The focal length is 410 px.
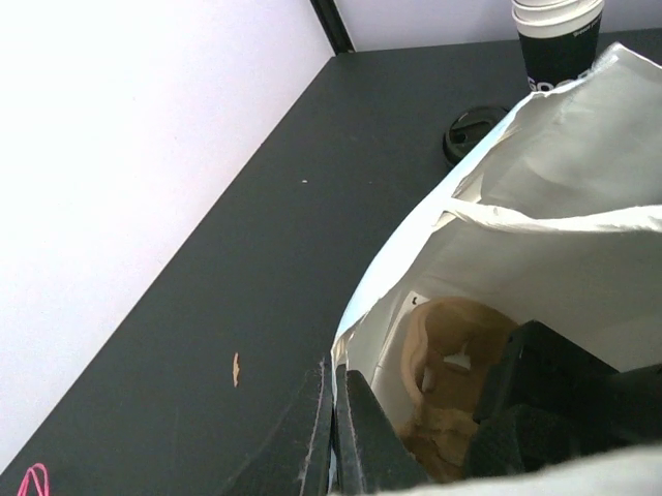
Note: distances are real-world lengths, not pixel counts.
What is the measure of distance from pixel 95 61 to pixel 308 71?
15.35 inches

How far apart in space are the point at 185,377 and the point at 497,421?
0.426m

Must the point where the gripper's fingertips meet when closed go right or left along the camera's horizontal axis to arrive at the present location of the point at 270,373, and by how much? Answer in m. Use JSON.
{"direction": "left", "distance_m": 0.068}

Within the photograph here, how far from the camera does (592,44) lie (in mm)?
426

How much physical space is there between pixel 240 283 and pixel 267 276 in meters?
0.042

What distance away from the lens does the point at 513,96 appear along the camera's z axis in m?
0.516

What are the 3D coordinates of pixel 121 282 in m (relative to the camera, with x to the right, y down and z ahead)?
(-0.320, 0.048, 0.612)

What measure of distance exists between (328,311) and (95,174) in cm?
37.5

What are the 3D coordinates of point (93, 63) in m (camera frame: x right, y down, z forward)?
(-0.307, -0.241, 0.516)

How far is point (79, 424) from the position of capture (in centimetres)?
52.5

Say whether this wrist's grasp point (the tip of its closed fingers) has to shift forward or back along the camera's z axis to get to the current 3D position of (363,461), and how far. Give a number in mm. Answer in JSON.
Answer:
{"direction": "back", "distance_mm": 41}

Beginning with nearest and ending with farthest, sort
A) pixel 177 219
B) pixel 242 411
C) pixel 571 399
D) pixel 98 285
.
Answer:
1. pixel 571 399
2. pixel 242 411
3. pixel 98 285
4. pixel 177 219

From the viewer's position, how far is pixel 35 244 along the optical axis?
517mm

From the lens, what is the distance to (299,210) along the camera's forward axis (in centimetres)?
57.2

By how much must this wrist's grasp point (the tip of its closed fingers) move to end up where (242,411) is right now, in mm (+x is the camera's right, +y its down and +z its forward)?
(-96, 137, 331)

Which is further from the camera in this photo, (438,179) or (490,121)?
(438,179)

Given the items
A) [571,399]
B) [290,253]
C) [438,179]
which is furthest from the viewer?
[290,253]

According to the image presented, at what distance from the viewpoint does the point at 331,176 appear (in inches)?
23.02

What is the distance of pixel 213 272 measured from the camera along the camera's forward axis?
57.7 cm

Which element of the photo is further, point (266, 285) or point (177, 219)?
point (177, 219)

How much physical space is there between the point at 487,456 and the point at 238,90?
67.5cm

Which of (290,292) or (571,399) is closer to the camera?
(571,399)

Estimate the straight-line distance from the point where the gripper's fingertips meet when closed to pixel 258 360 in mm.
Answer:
381

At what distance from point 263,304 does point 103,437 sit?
25.4cm

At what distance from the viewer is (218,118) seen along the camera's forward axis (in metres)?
0.667

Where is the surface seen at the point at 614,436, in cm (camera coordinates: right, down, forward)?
(9.2, 6.0, 13.0)

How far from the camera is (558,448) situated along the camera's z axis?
0.140 metres
